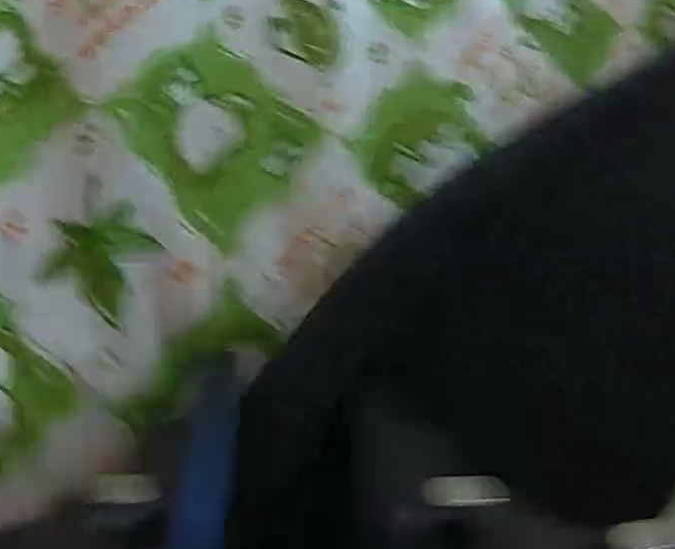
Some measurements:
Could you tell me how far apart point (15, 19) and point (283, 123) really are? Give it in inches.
2.5
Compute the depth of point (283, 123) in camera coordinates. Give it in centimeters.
13.0
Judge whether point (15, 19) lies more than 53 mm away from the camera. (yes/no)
yes
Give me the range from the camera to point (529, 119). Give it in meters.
0.154
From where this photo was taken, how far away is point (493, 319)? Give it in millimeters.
136
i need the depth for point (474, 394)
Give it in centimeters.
13.2
